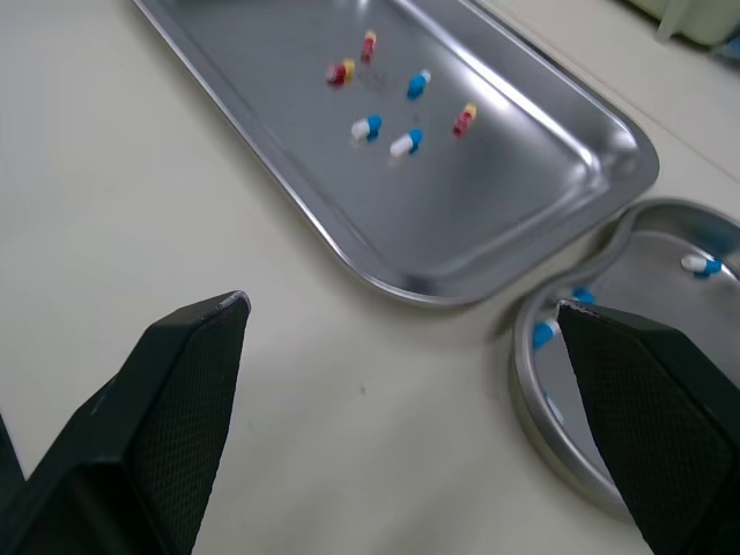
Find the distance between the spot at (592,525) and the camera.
148mm

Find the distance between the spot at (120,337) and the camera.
155mm

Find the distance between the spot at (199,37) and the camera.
254mm

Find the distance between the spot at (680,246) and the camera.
227mm

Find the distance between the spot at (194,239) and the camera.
182mm

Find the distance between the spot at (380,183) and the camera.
219mm

